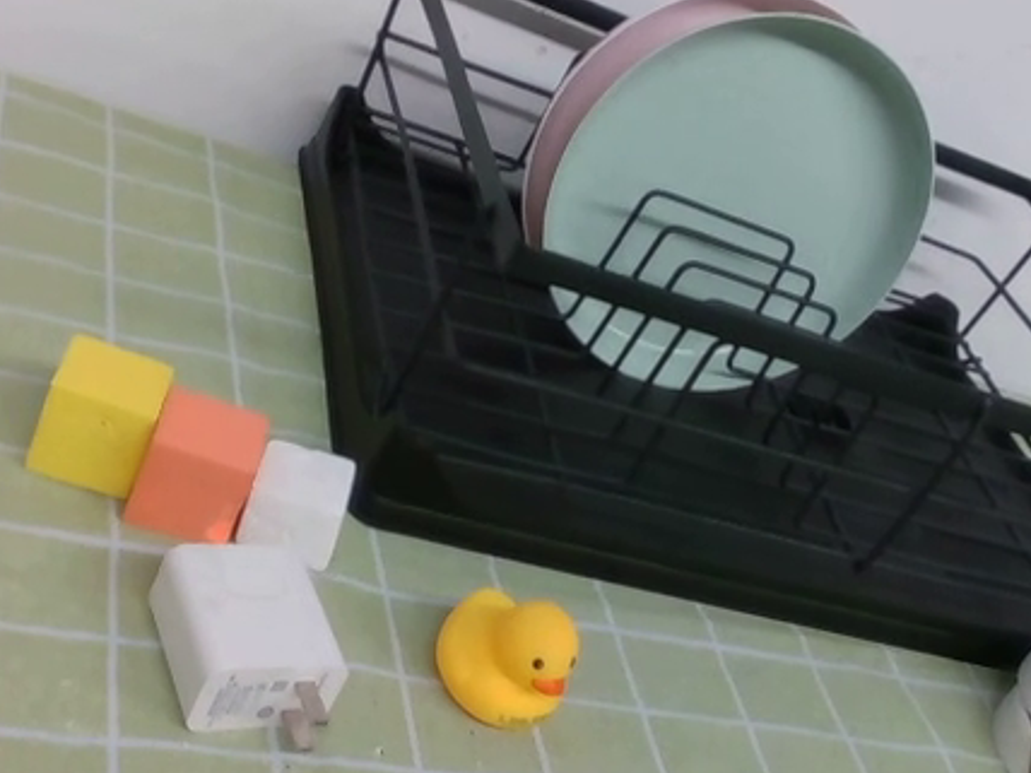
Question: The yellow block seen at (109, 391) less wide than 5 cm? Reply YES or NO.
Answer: YES

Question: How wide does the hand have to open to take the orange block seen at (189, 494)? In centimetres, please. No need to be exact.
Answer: 3 cm

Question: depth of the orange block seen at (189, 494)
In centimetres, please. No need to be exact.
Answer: 49 cm

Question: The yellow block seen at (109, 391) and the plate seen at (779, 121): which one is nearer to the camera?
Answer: The yellow block

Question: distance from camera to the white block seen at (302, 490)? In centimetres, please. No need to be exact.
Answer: 50 cm

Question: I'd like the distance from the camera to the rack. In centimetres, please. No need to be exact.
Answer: 75 cm

